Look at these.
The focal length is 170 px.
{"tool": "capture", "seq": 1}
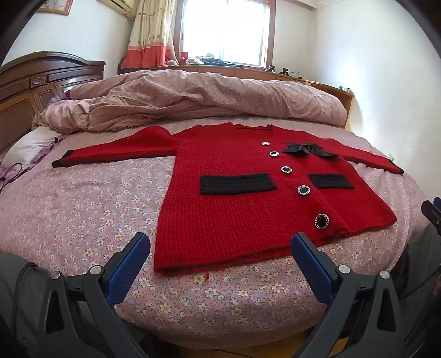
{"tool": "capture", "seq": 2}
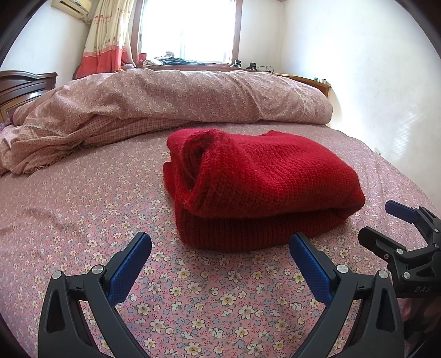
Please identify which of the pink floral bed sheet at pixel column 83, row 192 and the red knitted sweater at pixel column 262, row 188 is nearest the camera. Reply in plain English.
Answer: Of the pink floral bed sheet at pixel column 83, row 192 and the red knitted sweater at pixel column 262, row 188, the shallower in depth is the red knitted sweater.
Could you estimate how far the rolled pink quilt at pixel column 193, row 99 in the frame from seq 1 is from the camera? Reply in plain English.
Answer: The distance between the lens and the rolled pink quilt at pixel column 193, row 99 in the frame from seq 1 is 55.5 cm.
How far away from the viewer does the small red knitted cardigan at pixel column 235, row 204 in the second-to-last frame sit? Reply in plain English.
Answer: Judging by eye, the small red knitted cardigan at pixel column 235, row 204 in the second-to-last frame is 23.1 cm from the camera.
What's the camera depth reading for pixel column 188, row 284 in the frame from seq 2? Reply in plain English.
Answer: The distance between the camera and pixel column 188, row 284 in the frame from seq 2 comes out to 12.4 cm.
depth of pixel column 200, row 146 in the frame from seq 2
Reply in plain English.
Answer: Pixel column 200, row 146 in the frame from seq 2 lies at roughly 10.0 cm from the camera.
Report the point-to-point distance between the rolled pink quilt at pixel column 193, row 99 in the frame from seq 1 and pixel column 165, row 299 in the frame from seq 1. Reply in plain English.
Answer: In the real scene, the rolled pink quilt at pixel column 193, row 99 in the frame from seq 1 and pixel column 165, row 299 in the frame from seq 1 are separated by 59.8 cm, point to point.
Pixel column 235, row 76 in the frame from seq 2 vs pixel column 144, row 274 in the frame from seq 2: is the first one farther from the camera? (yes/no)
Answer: yes
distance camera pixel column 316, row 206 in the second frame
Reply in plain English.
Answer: Measured from the camera, pixel column 316, row 206 in the second frame is 13.7 cm away.
